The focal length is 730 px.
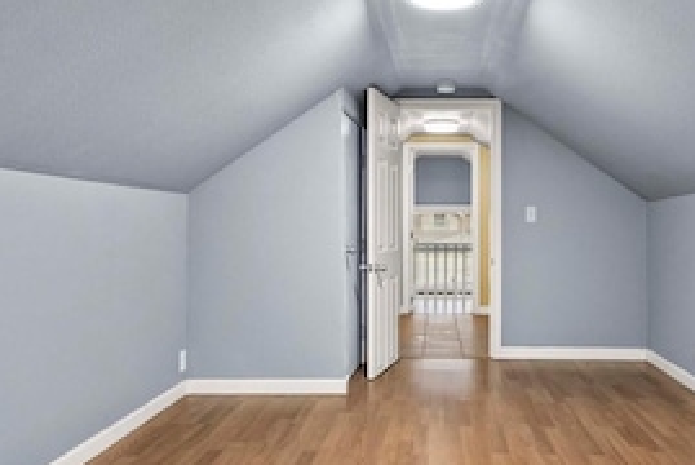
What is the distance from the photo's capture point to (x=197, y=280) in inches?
198

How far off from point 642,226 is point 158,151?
4.03 m

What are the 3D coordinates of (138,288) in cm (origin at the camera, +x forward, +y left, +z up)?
(426, 115, -32)

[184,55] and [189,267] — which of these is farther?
[189,267]

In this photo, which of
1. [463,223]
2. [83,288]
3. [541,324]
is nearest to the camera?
[83,288]

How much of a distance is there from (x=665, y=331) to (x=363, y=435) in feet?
9.27

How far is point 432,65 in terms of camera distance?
5040 mm

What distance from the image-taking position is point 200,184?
5.00 m

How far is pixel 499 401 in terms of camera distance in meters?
4.60

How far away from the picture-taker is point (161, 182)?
14.6 feet

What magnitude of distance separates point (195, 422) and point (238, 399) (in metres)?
0.57

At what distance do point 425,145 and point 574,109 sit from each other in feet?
14.9

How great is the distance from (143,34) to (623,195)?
4.50m

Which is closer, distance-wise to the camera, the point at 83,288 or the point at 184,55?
the point at 184,55

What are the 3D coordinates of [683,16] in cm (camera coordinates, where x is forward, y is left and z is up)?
(262, -126, 81)

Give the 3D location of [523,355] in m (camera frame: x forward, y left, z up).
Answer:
(6.03, -1.51, -1.05)

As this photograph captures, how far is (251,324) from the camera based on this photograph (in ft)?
16.3

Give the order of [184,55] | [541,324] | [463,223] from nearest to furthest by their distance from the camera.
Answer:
[184,55] → [541,324] → [463,223]

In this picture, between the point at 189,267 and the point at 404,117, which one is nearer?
the point at 189,267

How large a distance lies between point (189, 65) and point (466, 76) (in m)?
2.69

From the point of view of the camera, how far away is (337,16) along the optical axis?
11.8 ft

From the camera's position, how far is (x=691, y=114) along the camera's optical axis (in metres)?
3.45

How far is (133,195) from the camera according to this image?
4205 millimetres
